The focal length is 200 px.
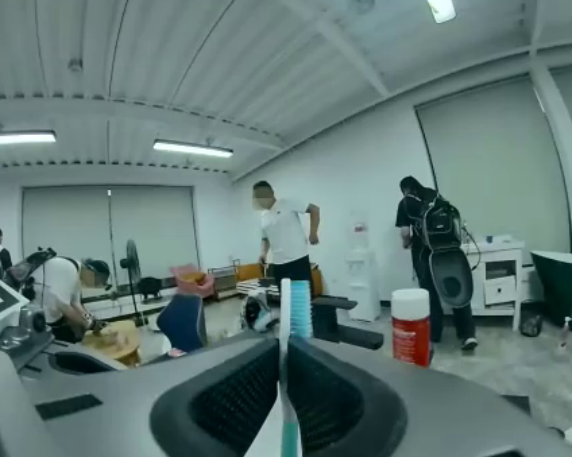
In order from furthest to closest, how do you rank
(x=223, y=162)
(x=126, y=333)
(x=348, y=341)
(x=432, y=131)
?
(x=223, y=162)
(x=432, y=131)
(x=126, y=333)
(x=348, y=341)

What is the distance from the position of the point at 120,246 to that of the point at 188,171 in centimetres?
208.6

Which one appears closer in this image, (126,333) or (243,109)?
(126,333)

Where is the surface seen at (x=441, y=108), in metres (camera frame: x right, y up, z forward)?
(1.915, 1.503, 1.966)

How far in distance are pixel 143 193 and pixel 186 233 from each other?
4.014 ft

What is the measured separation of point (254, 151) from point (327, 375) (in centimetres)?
421.7

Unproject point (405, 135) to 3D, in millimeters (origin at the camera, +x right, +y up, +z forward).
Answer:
(1514, 1197, 2271)

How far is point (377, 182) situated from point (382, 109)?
40.35 inches

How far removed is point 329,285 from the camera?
3.154m

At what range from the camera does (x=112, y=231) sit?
312.5 cm

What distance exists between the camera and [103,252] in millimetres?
2936

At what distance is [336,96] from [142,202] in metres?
3.903

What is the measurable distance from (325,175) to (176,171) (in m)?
3.137

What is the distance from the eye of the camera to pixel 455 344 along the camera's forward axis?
1284 mm

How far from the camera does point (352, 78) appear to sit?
84.10 inches

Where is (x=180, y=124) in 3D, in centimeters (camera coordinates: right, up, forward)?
(-134.7, 134.0, 229.6)

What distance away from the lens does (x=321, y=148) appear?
10.343 ft

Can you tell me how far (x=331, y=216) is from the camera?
3089 mm

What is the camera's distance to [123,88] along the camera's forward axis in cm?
160.1

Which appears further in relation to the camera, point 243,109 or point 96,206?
point 96,206

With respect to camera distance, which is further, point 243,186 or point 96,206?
point 243,186

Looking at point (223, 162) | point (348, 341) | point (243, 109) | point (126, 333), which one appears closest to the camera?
point (348, 341)

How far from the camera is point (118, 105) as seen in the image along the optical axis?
1.750 metres
